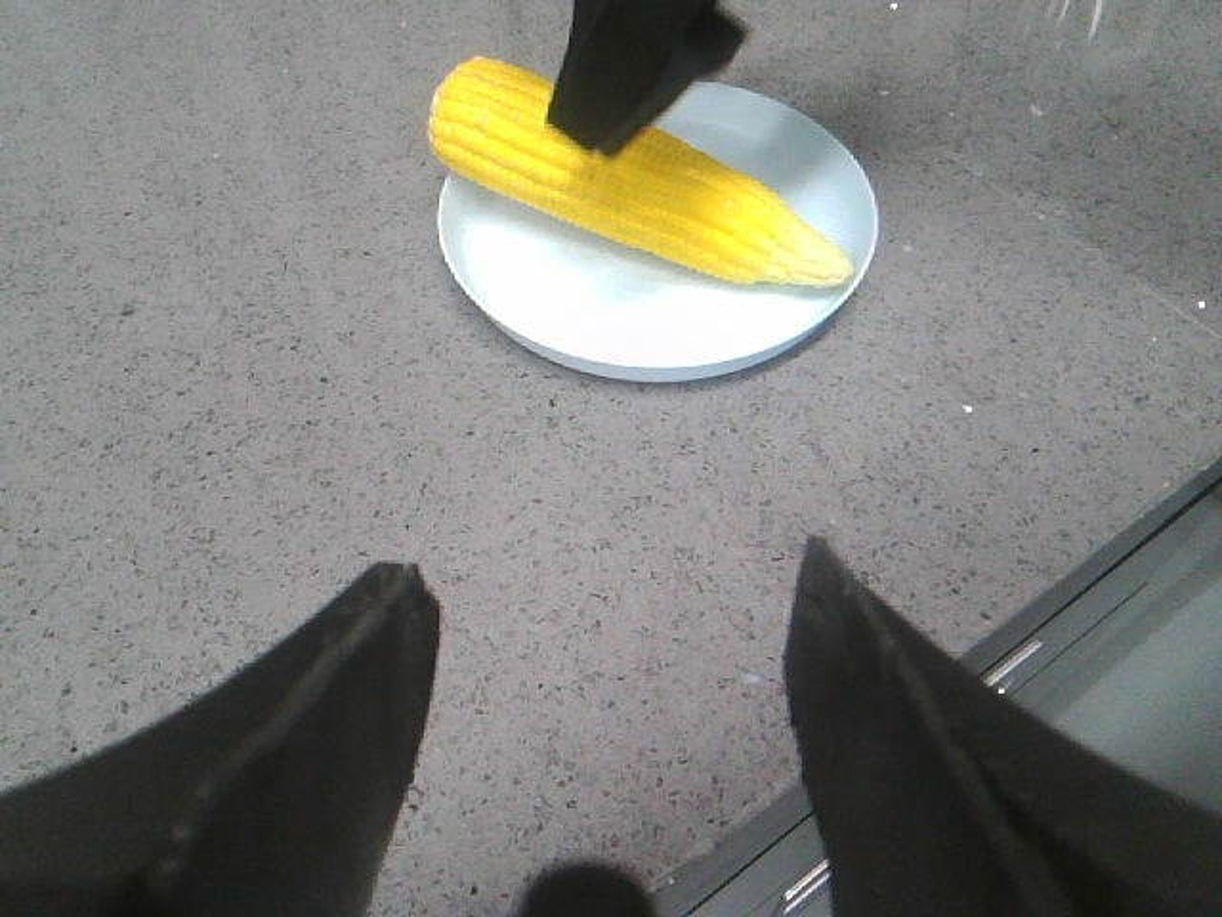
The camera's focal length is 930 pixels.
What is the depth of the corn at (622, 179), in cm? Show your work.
Real span ~ 18.0 cm
Endpoints: (433, 96), (846, 278)
Span in the image = sqrt((846 - 433)**2 + (278 - 96)**2) = 451 px
Depth = focal length * real span / span in the image = 930 * 18.0 / 451 = 37.1 cm
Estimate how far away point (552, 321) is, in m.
0.370
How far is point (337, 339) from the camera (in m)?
0.376
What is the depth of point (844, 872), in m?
0.101
